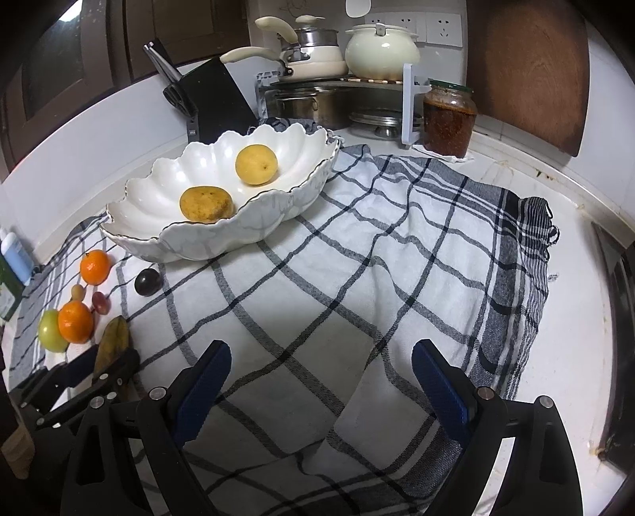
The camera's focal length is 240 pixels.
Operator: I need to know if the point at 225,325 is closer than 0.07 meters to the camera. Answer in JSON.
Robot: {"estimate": false}
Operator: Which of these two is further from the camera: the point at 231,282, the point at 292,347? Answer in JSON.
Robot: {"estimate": "point at 231,282"}
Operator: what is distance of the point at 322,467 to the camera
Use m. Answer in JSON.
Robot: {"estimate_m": 0.114}
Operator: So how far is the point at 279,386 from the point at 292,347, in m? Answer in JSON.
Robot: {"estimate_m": 0.028}
